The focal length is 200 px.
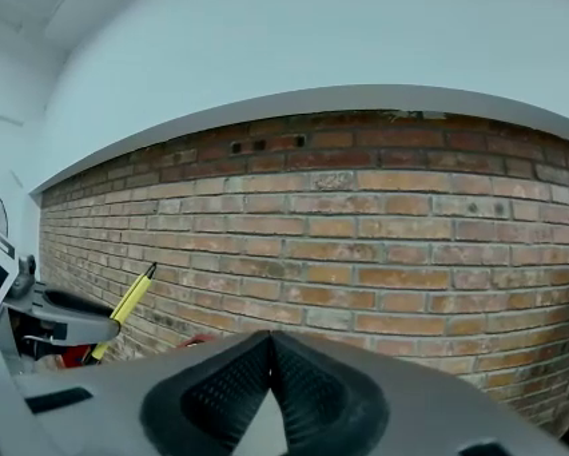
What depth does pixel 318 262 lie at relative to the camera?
19.13 inches

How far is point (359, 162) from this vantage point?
46.7cm

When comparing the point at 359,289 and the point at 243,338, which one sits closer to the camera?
the point at 243,338

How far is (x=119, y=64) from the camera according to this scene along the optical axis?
1.750 feet

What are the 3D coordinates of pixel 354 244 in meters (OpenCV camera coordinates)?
(0.166, 0.038, 0.465)

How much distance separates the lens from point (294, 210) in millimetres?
508

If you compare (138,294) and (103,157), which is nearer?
(138,294)

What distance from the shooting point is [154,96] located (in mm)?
471

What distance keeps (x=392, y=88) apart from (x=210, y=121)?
446mm

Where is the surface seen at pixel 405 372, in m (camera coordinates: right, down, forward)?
(0.048, 0.057, 0.064)

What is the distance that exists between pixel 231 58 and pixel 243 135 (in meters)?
0.214

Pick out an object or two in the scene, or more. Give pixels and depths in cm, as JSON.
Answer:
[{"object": "knife", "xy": [127, 300], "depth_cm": 19.4}]

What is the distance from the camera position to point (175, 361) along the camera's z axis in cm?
6.9

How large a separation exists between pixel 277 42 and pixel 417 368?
57.8cm

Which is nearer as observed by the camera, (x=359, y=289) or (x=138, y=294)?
(x=138, y=294)

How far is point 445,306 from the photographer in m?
0.394

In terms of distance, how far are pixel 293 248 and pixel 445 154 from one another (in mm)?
449

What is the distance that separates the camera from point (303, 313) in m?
0.489
